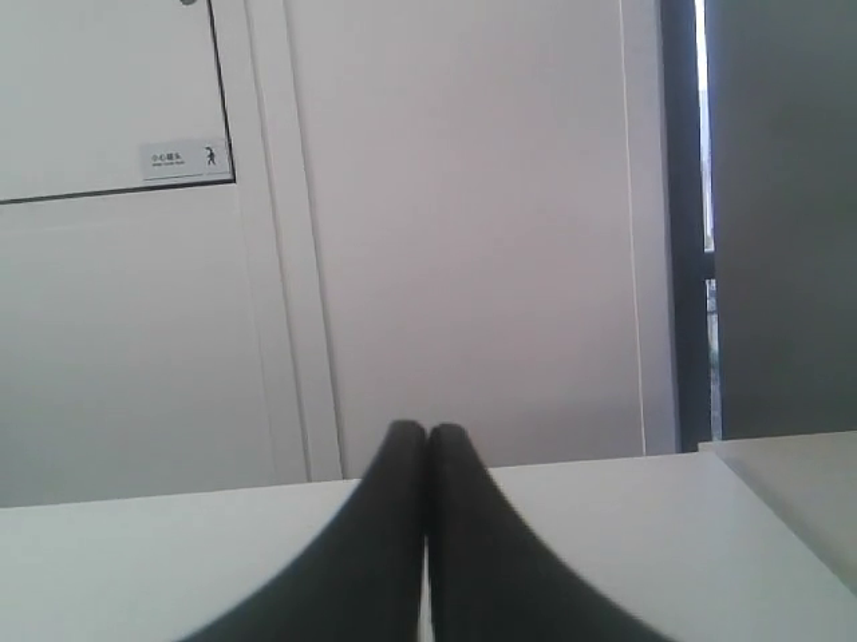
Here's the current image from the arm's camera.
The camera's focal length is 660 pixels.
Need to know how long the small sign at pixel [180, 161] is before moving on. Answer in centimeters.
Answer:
14.5
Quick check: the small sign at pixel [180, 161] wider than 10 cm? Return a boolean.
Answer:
False
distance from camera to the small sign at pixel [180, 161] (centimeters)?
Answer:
106.9
